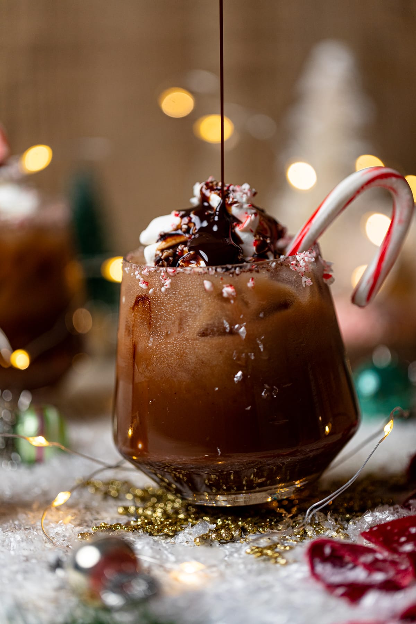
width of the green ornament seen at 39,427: 2.9 centimeters.
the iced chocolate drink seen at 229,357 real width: 8.3 centimeters.
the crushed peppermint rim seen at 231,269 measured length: 7.6 centimeters.
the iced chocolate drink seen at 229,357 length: 11.8 centimeters.
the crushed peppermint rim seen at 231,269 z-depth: 36.3 centimeters.
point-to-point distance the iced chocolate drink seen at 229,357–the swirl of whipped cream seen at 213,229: 4.9 centimeters.
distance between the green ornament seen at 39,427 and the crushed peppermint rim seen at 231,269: 16.3 centimeters.
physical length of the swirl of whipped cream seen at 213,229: 5.3 centimeters.
